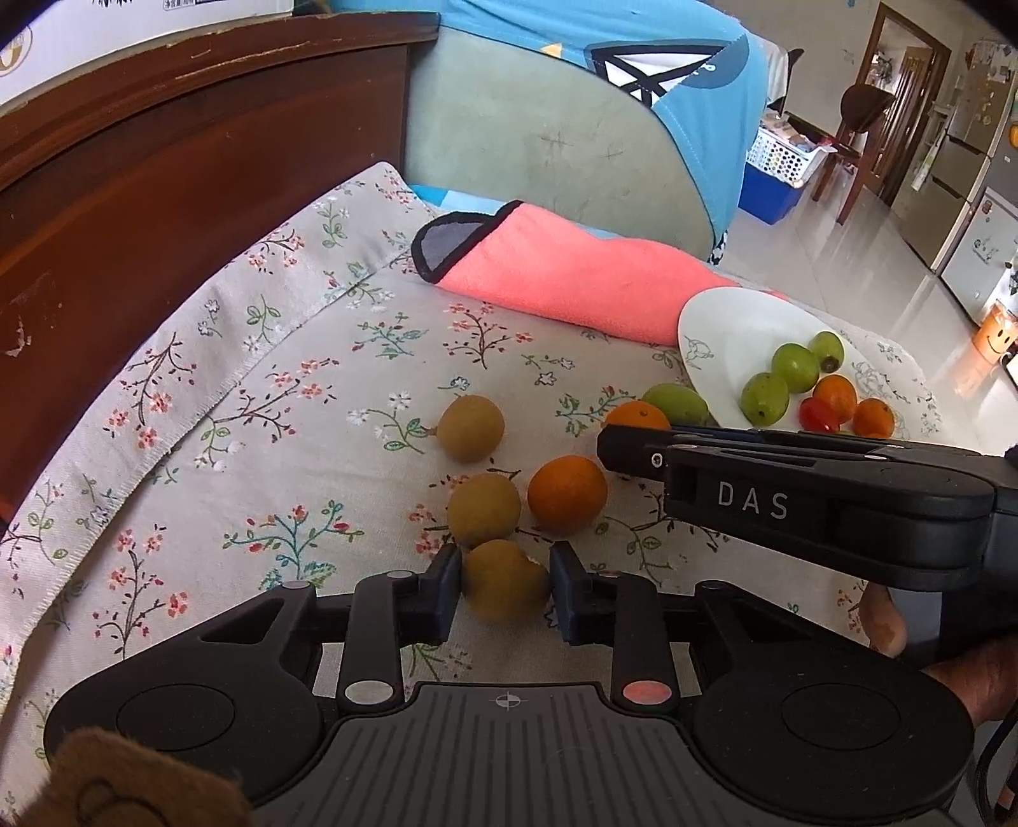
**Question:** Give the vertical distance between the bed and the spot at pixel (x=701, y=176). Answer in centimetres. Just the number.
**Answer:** 7.2

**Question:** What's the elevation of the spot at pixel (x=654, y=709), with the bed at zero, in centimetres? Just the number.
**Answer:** 10.5

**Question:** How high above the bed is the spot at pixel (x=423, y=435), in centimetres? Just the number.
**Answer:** 0.0

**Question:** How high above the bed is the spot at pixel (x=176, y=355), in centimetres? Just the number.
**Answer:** 2.8

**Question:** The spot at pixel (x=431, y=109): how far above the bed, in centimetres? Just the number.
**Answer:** 7.5

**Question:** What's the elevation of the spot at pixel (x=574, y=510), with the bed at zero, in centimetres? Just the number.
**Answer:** 2.0

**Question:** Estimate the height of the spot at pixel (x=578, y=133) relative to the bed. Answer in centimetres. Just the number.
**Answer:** 7.7

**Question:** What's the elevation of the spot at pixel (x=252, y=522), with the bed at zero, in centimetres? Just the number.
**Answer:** 0.0

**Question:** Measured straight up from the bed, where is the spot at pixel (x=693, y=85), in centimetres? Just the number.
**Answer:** 15.2

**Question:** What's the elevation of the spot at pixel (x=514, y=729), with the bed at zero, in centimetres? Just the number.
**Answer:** 10.6

